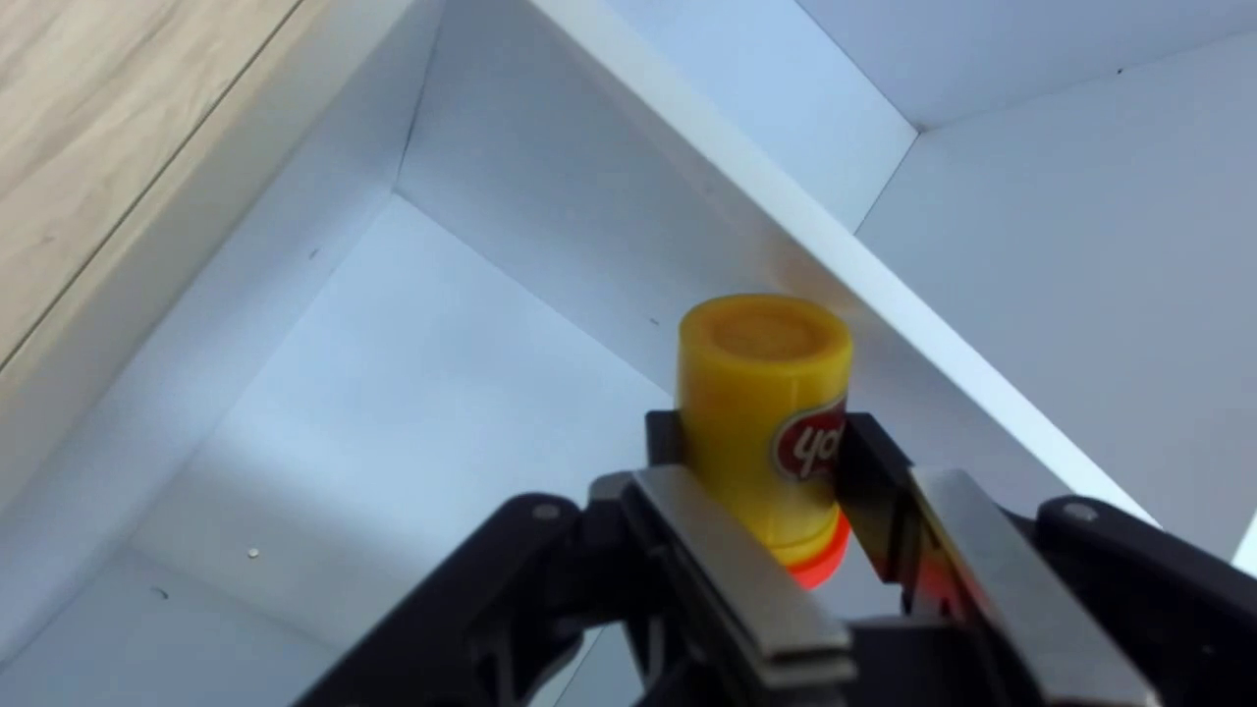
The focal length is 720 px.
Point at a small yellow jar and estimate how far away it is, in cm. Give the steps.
Location: (746, 392)
Edges: (686, 440), (839, 441)
Size in the image = √((839 − 686)² + (441 − 440)²) = 153 px
True size ≈ 3.2 cm
Depth = focal length × true size ÷ size in the image = 720 × 3.2 ÷ 153 = 15.1 cm
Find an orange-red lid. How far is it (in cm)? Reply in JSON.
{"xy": [824, 557], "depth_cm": 15.9}
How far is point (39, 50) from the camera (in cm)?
35.0
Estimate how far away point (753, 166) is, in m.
0.14
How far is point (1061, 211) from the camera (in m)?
0.33
